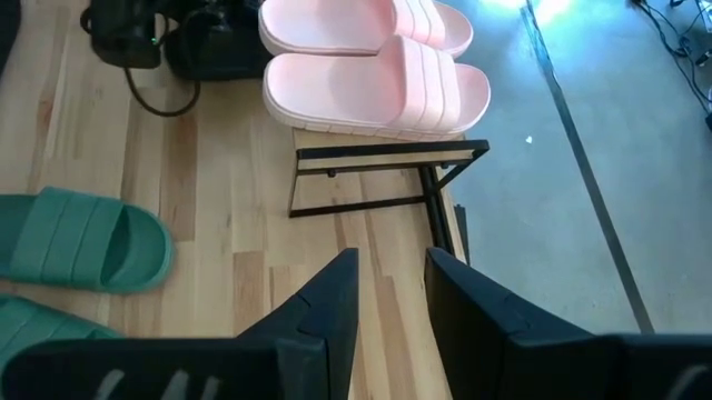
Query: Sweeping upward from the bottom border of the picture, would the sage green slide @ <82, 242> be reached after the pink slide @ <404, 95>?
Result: no
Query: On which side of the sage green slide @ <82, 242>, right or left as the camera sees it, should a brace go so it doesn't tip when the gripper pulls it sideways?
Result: right
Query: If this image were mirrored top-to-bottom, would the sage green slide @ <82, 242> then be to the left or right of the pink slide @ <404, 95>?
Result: left
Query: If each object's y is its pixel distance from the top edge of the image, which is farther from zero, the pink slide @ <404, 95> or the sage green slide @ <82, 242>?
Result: the sage green slide
